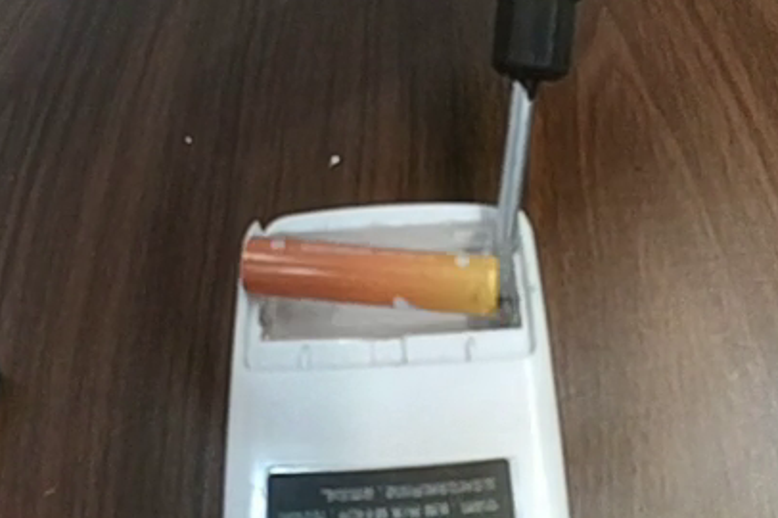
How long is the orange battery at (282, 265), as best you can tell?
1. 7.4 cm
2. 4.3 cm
2
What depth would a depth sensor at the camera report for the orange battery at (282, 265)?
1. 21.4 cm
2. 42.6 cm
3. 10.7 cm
3
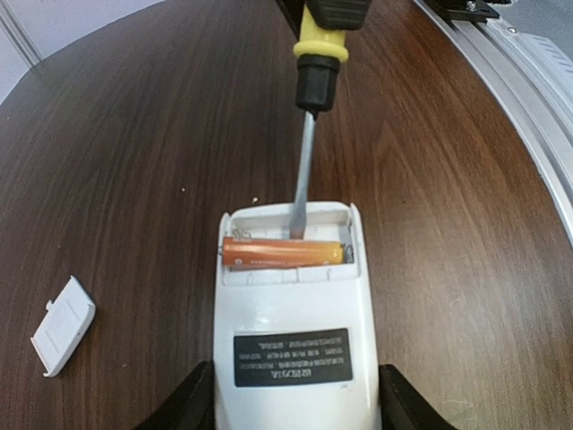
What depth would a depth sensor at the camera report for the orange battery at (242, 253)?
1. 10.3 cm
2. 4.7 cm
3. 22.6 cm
1
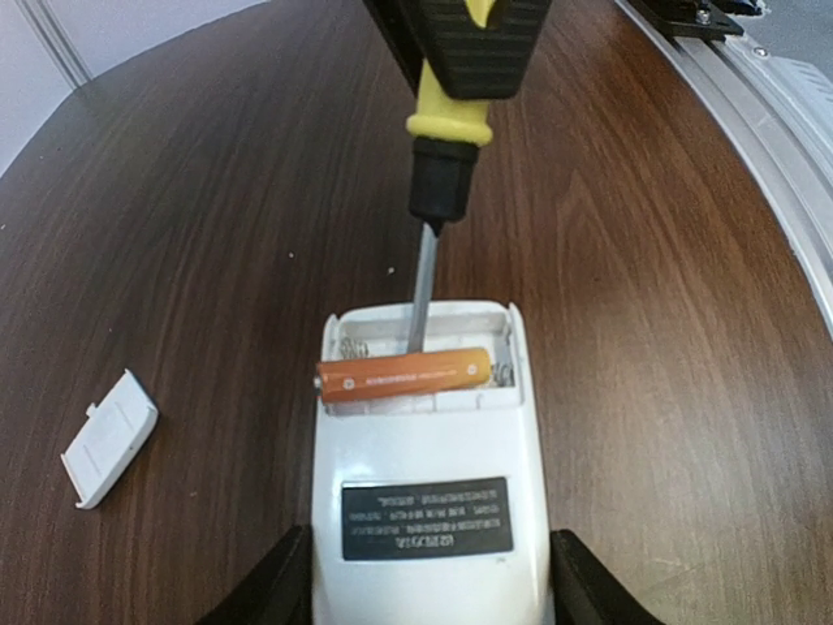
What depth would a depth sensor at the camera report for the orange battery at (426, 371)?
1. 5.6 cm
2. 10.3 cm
2
